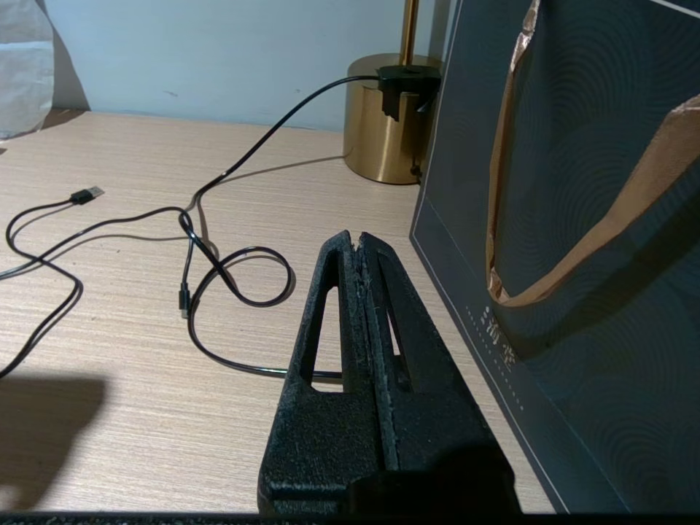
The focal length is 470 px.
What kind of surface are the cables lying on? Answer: They are lying on a light surface with a wood-grain look.
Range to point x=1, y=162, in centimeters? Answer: 53.4 cm.
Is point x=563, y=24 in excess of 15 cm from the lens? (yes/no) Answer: Yes.
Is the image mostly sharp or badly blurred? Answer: Mostly sharp
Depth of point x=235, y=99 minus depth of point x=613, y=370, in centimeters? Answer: 39.0 cm.
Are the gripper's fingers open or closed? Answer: Closed
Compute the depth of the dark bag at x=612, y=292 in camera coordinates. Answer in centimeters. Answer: 23.7 cm.
